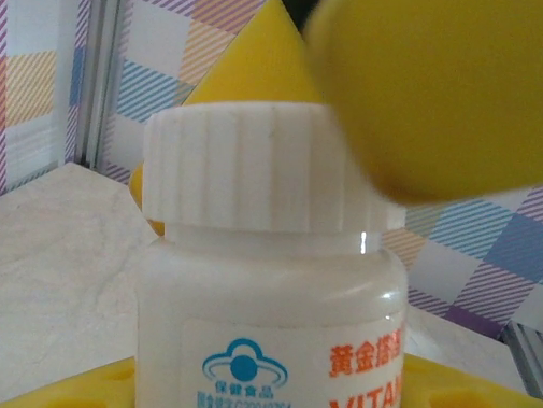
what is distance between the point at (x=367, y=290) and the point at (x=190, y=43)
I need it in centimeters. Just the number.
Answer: 62.0
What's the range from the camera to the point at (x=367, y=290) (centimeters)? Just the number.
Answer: 5.5
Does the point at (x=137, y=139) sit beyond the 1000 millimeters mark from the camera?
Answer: No
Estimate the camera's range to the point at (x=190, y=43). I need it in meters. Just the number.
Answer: 0.610
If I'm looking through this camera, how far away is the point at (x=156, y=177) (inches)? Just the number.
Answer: 2.4
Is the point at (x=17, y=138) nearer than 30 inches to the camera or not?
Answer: Yes
